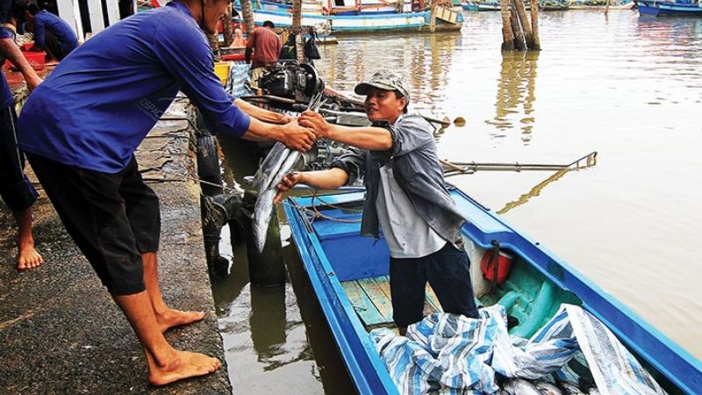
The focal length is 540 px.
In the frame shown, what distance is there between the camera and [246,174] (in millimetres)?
10000

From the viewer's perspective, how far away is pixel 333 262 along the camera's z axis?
520 cm

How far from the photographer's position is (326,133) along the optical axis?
2.89m

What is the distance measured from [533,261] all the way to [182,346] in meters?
2.77

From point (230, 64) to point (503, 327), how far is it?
12.0 m

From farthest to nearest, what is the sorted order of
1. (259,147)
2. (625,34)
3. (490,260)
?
(625,34), (259,147), (490,260)

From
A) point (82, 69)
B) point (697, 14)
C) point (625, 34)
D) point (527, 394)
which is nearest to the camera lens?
point (82, 69)

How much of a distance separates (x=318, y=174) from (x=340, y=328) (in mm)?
1168

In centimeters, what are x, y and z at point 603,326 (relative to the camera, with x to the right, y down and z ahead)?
(142, 72, 307)

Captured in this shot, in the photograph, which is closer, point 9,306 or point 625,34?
point 9,306

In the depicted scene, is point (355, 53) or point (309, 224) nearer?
point (309, 224)

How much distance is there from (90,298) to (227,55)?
15.3 meters

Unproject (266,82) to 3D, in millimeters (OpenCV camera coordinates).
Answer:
(-1191, -1622, 7656)

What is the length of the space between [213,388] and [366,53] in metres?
24.6

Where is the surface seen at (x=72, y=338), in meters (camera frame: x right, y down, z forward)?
(-1.44, 0.73, 2.82)

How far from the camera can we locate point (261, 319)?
18.0 ft

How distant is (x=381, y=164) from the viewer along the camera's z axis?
10.8ft

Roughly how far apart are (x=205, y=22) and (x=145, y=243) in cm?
108

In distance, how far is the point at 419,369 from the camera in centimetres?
332

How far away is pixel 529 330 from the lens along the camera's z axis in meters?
4.05

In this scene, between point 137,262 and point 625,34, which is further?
point 625,34

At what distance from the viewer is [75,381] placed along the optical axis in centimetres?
250

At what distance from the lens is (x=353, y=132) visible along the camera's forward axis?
295 centimetres
